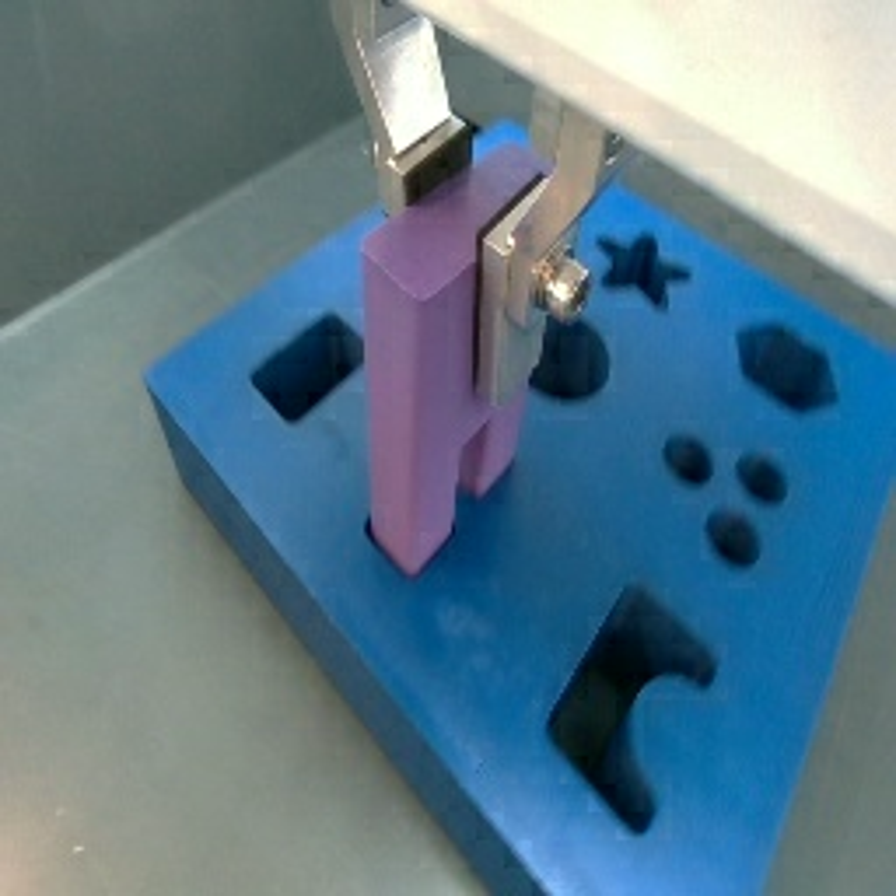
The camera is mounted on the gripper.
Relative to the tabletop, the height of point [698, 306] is 5 centimeters.
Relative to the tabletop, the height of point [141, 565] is 0 centimeters.
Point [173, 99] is 5 centimeters above the tabletop.
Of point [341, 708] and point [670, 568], point [670, 568] is higher.
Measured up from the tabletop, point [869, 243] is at 17 centimeters.
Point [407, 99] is 14 centimeters above the tabletop.
